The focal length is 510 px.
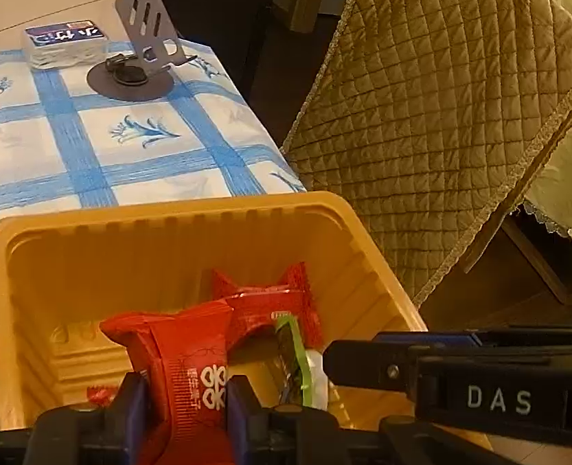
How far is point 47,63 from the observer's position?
18.38 inches

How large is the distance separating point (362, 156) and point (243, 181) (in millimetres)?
496

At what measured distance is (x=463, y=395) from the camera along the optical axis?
131mm

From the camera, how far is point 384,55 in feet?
2.581

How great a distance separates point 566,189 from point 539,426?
1766mm

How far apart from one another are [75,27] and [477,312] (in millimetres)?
1411

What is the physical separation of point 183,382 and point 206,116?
36.2 centimetres

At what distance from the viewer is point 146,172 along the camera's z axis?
0.392 metres

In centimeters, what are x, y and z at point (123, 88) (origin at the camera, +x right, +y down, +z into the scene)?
(-15.5, -14.4, 47.3)

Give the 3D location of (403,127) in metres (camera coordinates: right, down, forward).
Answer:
(0.190, -0.166, 0.794)

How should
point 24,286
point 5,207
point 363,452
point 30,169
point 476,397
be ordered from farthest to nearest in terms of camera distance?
point 30,169 > point 5,207 > point 24,286 > point 476,397 > point 363,452

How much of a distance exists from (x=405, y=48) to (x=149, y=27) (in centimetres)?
45.6

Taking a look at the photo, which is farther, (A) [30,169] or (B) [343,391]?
(A) [30,169]

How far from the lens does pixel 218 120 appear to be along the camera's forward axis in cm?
46.9

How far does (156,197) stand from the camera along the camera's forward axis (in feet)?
1.222

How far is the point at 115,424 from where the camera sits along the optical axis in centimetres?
9.6

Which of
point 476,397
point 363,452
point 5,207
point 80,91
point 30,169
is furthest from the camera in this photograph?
point 80,91

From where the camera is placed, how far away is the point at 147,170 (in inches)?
15.46

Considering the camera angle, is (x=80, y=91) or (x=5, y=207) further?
(x=80, y=91)

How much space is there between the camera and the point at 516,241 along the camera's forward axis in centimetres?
182.5

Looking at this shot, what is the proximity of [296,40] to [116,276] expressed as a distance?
2.531 m

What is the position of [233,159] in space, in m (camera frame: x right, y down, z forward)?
(-0.043, -0.063, 0.432)

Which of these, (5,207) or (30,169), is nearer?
(5,207)
